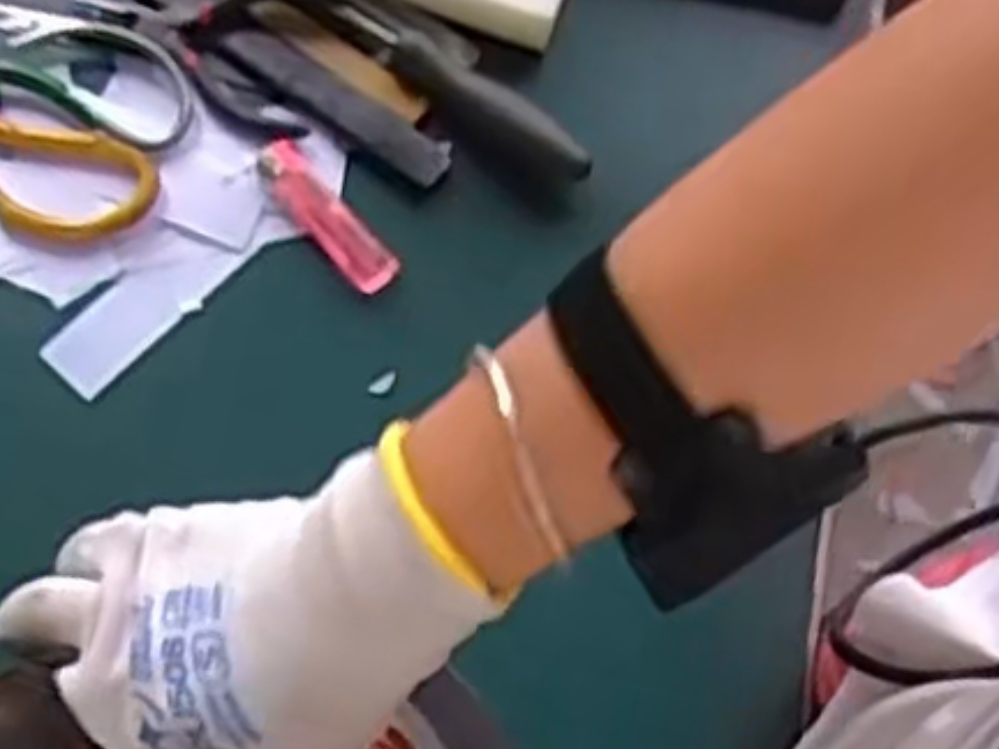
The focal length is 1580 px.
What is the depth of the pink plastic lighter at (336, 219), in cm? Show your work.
Endpoints: (264, 145), (384, 293)
Actual size ≈ 8.4 cm
Size in pixels = sqrt((384 - 264)^2 + (293 - 145)^2) = 191 px
Distance = focal length * actual size / size in pixels = 1580 * 8.4 / 191 = 69.5 cm
